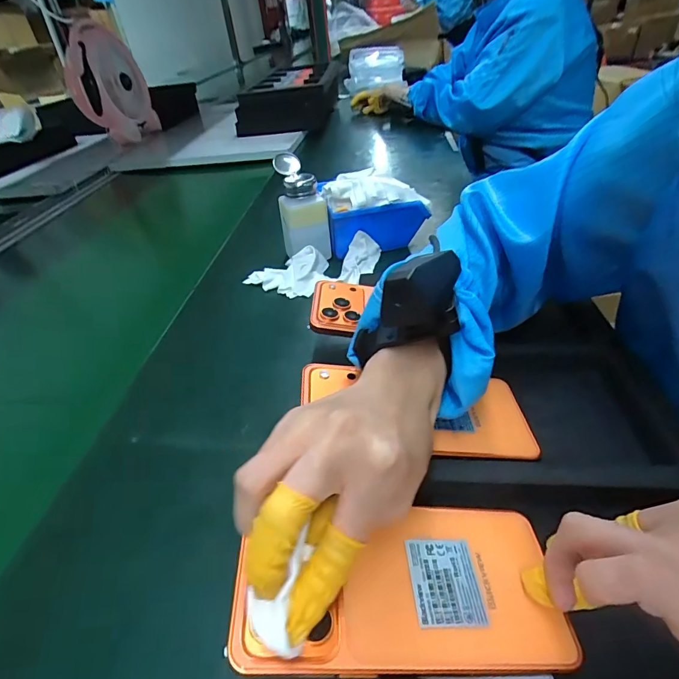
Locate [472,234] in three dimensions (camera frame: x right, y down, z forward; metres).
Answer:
(0.101, -0.080, 0.314)

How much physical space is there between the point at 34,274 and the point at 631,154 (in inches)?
32.02

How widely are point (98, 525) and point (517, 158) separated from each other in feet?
3.831

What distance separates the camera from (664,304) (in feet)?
0.848

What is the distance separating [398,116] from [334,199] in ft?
2.246

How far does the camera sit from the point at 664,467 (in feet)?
0.813

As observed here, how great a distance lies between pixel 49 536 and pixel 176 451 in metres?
0.090

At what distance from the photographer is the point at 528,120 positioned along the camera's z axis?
3.118 feet

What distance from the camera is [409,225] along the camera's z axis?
526 mm

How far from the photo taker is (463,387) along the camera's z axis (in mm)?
253

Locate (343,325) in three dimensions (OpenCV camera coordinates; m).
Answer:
(0.003, -0.012, 0.353)

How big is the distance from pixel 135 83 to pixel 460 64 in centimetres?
80.7

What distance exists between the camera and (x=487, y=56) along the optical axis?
860mm

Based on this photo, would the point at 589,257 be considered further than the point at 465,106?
No

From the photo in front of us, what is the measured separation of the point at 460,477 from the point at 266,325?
0.254 metres

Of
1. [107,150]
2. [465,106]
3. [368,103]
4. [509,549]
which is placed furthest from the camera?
[368,103]

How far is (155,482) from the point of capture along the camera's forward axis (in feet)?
0.954

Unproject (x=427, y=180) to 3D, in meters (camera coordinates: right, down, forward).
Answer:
(0.157, -0.284, 0.735)

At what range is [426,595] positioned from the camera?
0.663 ft

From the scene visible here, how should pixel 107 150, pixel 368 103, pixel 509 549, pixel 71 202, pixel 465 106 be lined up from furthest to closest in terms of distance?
pixel 368 103, pixel 107 150, pixel 465 106, pixel 71 202, pixel 509 549

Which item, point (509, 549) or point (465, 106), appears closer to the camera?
point (509, 549)

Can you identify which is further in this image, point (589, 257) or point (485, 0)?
point (485, 0)

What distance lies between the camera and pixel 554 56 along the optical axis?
853 mm
